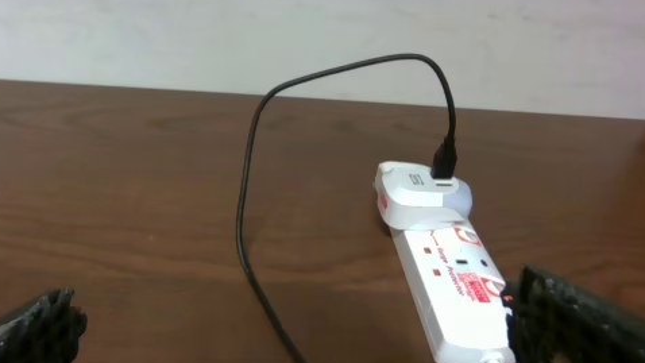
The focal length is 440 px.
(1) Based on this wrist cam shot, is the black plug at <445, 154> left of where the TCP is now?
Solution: no
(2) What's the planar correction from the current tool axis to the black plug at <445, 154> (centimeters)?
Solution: Move the gripper 12.8 centimeters right and 6.6 centimeters down.
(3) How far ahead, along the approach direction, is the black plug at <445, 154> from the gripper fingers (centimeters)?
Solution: 23.7 centimeters ahead.
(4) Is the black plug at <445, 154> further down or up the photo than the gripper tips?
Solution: In the photo, the black plug at <445, 154> appears further up.
